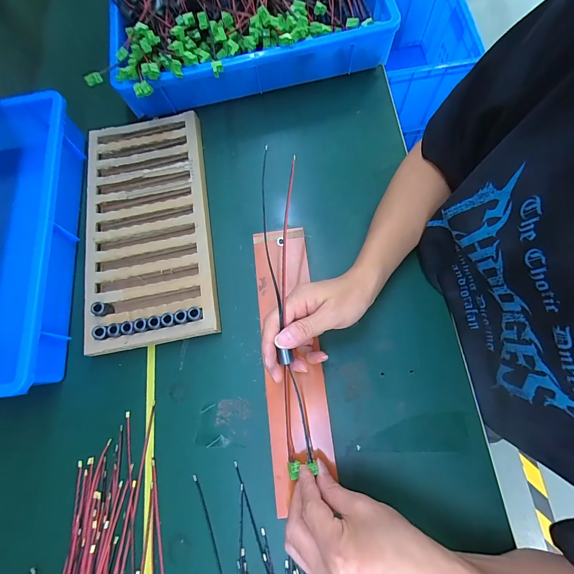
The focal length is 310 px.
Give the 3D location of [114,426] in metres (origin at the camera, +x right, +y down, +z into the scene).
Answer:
(-0.215, 0.174, 0.388)

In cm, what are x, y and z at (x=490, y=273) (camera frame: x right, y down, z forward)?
(19.6, -1.3, 29.9)

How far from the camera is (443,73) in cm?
83.2

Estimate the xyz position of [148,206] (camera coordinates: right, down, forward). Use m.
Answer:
(-0.199, -0.116, 0.447)

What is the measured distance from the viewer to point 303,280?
43.6 centimetres

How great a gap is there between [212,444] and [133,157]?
422mm

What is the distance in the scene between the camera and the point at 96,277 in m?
0.418

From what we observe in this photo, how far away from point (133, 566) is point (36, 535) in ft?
0.406

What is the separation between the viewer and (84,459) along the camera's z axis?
38.2 cm

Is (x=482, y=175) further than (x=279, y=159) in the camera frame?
No

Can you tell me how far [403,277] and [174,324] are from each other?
0.298 meters

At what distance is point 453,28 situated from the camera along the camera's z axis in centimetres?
92.1

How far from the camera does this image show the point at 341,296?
329mm

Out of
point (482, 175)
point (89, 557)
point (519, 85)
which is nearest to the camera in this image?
point (519, 85)

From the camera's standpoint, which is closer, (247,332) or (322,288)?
(322,288)

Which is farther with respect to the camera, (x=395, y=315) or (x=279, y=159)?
(x=279, y=159)

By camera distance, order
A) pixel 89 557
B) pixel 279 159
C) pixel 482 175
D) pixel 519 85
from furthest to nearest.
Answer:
1. pixel 279 159
2. pixel 89 557
3. pixel 482 175
4. pixel 519 85

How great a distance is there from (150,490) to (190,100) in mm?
538

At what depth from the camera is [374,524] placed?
25.7cm

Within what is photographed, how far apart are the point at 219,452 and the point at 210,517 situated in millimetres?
66

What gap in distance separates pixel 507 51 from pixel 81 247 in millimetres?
555

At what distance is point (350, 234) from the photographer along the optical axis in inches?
17.82

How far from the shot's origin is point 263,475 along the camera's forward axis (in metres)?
0.361
